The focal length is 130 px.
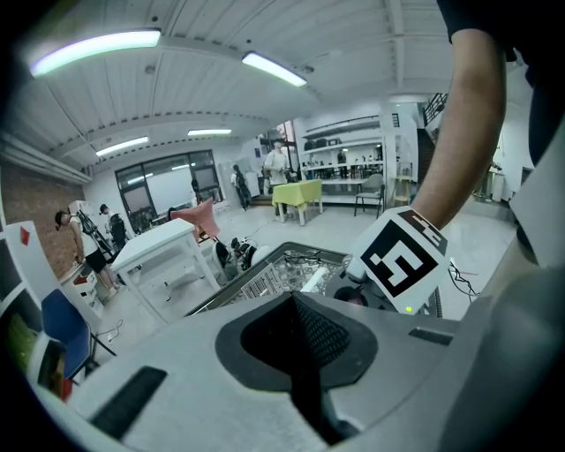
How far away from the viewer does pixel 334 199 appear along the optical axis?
318.9 cm

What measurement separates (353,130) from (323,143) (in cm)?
83.0

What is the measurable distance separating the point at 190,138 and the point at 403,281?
551.3 centimetres

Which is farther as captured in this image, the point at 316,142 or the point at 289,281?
the point at 316,142

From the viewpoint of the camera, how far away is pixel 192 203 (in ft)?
13.94

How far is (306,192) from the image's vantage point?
91.66 inches

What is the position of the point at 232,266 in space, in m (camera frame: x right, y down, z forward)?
(-0.550, 0.394, 1.250)

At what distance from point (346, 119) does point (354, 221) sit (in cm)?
785.5

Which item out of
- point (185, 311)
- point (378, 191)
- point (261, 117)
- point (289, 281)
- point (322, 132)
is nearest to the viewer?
point (289, 281)

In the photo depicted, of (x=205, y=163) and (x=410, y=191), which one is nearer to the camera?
(x=410, y=191)

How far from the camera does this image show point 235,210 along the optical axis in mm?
4647

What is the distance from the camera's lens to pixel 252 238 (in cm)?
231.6

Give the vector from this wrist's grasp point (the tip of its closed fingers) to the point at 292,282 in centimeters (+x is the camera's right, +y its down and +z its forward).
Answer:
(0.8, 13.2, 31.0)

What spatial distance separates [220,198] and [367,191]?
5.12 meters

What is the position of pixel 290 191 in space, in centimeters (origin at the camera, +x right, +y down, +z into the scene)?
(5.5, -62.0, 227.4)

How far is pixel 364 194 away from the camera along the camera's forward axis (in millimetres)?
2235

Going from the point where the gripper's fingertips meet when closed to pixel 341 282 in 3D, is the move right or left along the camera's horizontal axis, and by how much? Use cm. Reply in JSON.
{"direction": "right", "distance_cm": 6.4}

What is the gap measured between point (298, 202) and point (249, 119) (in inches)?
131.72

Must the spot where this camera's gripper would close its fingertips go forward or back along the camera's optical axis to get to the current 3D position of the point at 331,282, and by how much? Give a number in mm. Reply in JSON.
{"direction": "forward", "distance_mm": 70}

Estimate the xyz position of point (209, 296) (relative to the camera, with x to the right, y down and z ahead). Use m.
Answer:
(-0.828, 0.738, 1.209)

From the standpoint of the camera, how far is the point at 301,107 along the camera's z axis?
3.06 metres

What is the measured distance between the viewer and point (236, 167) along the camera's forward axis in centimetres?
451.5

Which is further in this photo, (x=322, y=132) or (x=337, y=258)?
(x=322, y=132)

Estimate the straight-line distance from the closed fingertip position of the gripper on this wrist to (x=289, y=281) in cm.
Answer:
34.4

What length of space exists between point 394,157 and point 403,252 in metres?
3.48

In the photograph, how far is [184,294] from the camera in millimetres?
1232

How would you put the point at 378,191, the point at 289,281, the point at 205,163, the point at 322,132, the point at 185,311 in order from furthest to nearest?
the point at 205,163 > the point at 322,132 > the point at 378,191 > the point at 185,311 > the point at 289,281
